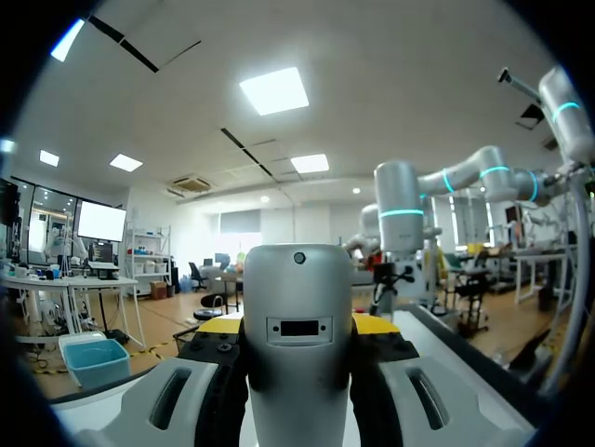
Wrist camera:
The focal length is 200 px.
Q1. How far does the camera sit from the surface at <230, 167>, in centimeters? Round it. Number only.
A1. 333

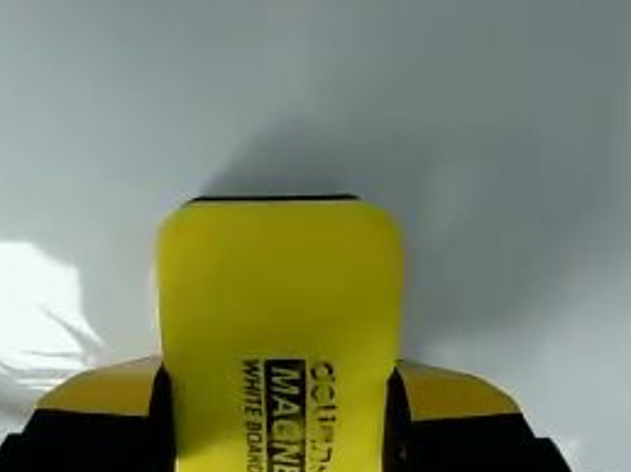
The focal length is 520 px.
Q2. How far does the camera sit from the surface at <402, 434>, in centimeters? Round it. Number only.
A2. 9

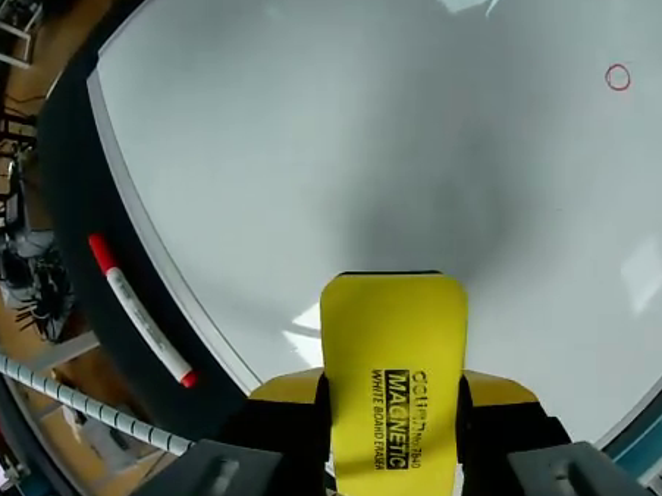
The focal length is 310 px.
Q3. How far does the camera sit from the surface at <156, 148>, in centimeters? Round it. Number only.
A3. 19

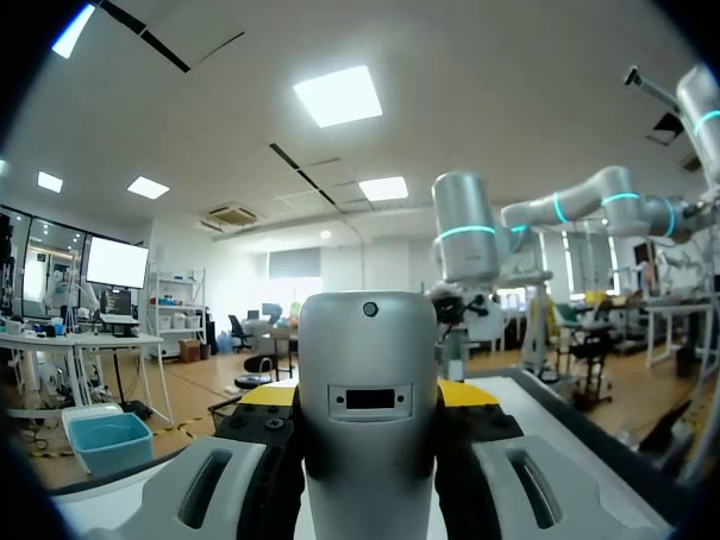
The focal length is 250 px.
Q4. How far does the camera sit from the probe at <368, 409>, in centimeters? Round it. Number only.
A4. 7

